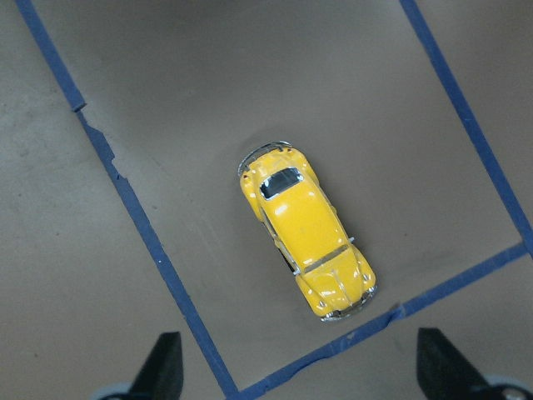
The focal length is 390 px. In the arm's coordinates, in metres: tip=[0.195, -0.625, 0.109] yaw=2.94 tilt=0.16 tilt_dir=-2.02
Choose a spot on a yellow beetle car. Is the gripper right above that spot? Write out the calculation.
Yellow beetle car: pixel (336, 278)
Going straight down, the gripper lands at: (279, 288)
Error right in the image ≈ 0.035 m
Error up in the image ≈ 0.010 m
Image right, in the arm's axes = (cos(yaw), sin(yaw)) = (cos(2.94), sin(2.94)) = (-0.980, 0.200)
Image up, in the arm's axes = (-sin(yaw), cos(yaw)) = (-0.200, -0.980)
Move = error right · image right + error up · image up = 0.035 · (-0.980, 0.200) + 0.010 · (-0.200, -0.980) = (-0.036, -0.003) m
Goal = tip + move = (0.195, -0.625) + (-0.036, -0.003) = (0.159, -0.628) m
Length of the move = √((-0.036)² + (-0.003)²) = 0.036 m
Lined up (within 0.02 m)? 0.036 ≥ 0.02, so no
